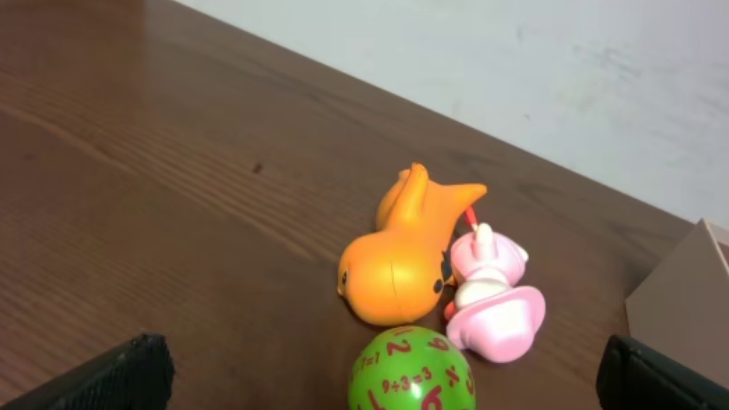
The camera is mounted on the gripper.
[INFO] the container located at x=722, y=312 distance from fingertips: 28.5 cm
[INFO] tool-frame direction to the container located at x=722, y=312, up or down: down
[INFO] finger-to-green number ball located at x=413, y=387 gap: 13.0 cm
